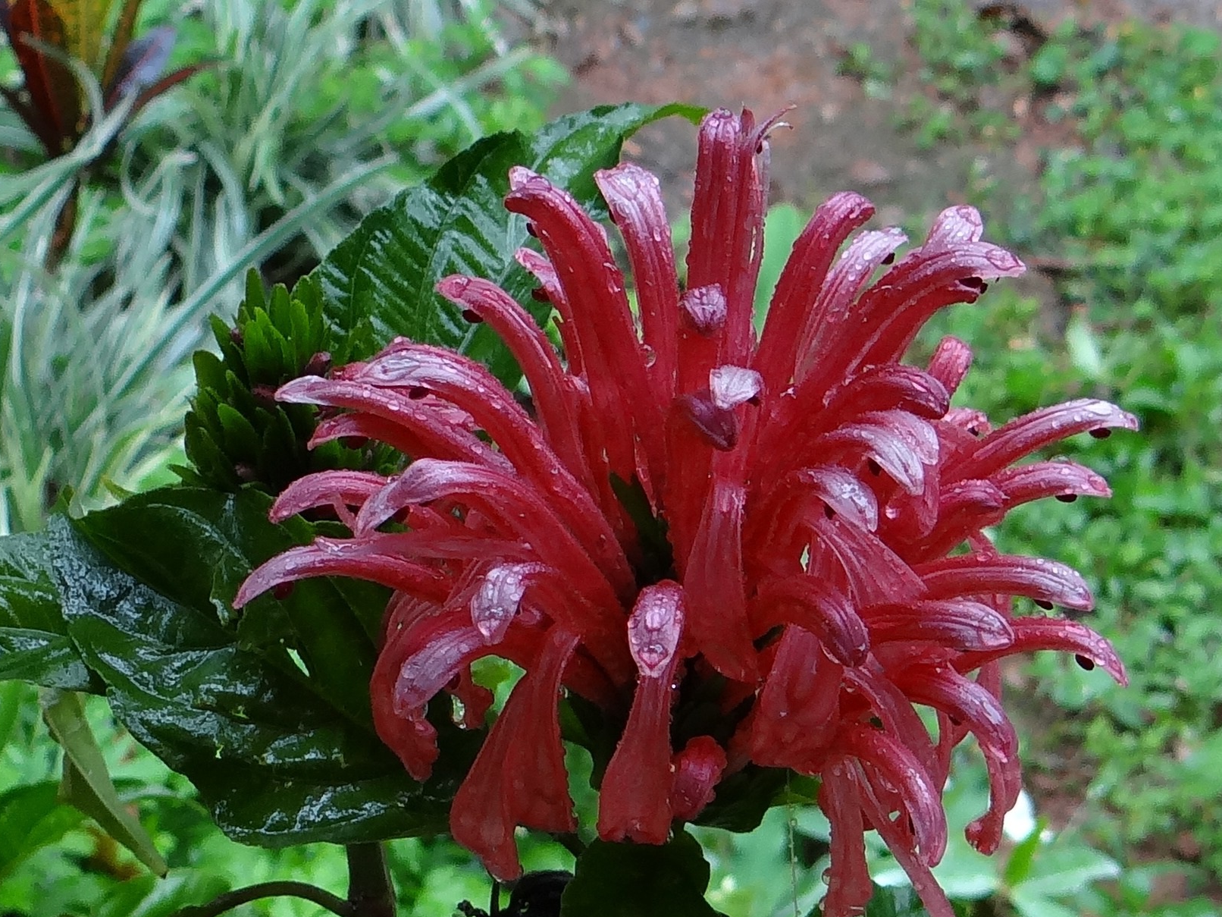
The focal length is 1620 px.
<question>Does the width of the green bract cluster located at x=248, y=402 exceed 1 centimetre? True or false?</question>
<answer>True</answer>
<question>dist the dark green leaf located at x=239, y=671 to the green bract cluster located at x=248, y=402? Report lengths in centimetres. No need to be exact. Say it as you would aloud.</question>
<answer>Four centimetres</answer>
